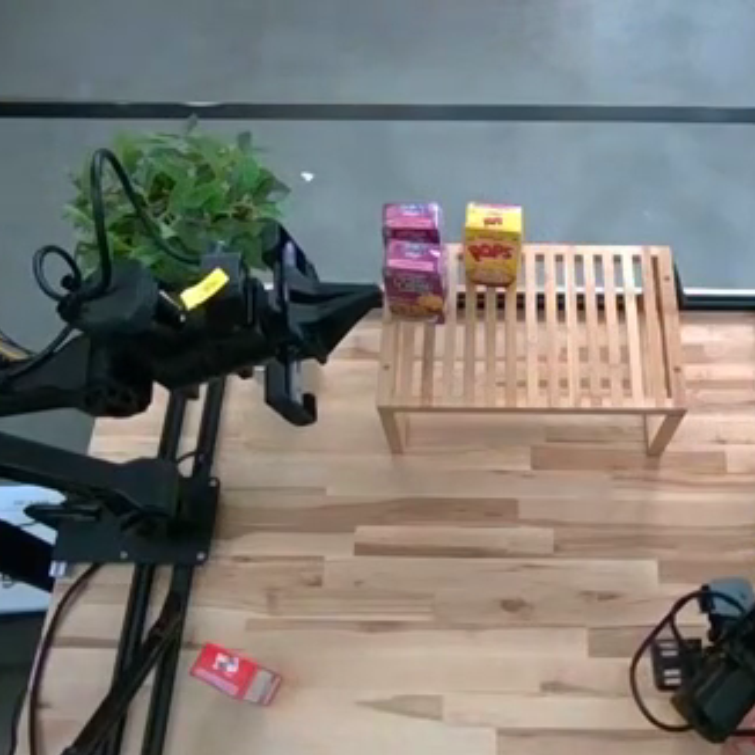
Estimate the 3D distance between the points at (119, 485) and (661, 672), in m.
0.660
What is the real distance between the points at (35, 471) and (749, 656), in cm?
75.7
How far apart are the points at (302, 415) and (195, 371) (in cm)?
11.3
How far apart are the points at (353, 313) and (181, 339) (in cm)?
14.5
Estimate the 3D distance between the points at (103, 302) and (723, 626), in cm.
65.3
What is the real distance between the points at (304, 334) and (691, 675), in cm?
53.4
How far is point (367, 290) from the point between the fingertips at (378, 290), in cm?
1.0
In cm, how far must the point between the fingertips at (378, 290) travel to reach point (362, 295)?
1.5
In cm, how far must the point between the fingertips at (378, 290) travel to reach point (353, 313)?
2.9
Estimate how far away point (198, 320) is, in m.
0.621
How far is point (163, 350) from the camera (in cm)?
59.2
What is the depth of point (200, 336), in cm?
61.3
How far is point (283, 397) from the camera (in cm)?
56.3
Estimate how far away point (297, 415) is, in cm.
58.6
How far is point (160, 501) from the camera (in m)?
0.906
